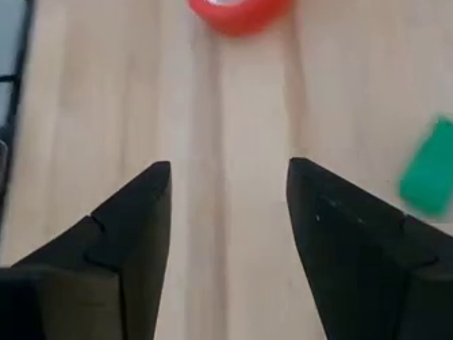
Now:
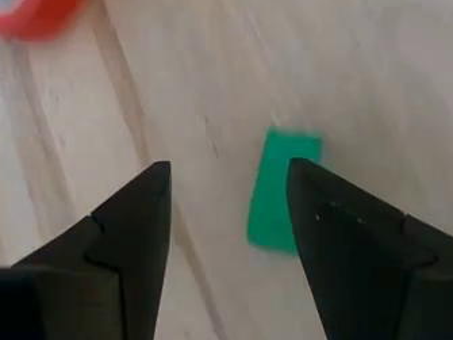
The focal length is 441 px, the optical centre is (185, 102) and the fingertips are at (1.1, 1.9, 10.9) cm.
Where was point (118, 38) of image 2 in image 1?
[300, 46]
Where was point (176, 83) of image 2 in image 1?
[339, 88]
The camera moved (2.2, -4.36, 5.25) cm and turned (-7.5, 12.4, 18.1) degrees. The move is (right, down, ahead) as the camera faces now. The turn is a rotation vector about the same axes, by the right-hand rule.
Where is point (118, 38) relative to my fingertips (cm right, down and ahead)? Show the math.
Same point in image 1: (300, 46)
Lens distortion: small
With the camera's turn undone = (300, 46) rotated by (7.5, -12.4, -18.1) degrees = (173, -29)
Parallax in y = -29 - 38 = -67 px
Pixels from centre = -29 - 102 = -131 px
Depth = (focal length · move down - pixels from centre · move ahead) / parallax = (441 · (-4.36) - (-131) · 5.25) / (-67) = (-1922.76 - (-687.75)) / (-67) = -1235.01 / (-67) = 18.4 cm
Right of the camera = (x - centre x) · depth / focal length = (118 - 185) · 18.4 / 441 = -2.8 cm
Down from the camera = (y - centre y) · depth / focal length = (38 - 102) · 18.4 / 441 = -2.7 cm
From the fingertips = (right, down, depth) - fingertips = (-2.8, -2.7, 18.4) - (1.1, 1.9, 10.9) = (-3.9, -4.6, 7.5) cm
Between the fingers? no
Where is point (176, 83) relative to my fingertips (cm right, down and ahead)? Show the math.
Same point in image 1: (339, 88)
Lens distortion: small
With the camera's turn undone = (339, 88) rotated by (7.5, -12.4, -18.1) degrees = (221, 1)
Parallax in y = 1 - 83 = -82 px
Pixels from centre = 1 - 102 = -101 px
Depth = (focal length · move down - pixels from centre · move ahead) / parallax = (441 · (-4.36) - (-101) · 5.25) / (-82) = (-1922.76 - (-530.25)) / (-82) = -1392.51 / (-82) = 17.0 cm
Right of the camera = (x - centre x) · depth / focal length = (176 - 185) · 17.0 / 441 = -0.3 cm
Down from the camera = (y - centre y) · depth / focal length = (83 - 102) · 17.0 / 441 = -0.7 cm
From the fingertips = (right, down, depth) - fingertips = (-0.3, -0.7, 17.0) - (1.1, 1.9, 10.9) = (-1.4, -2.6, 6.1) cm
Between the fingers? no
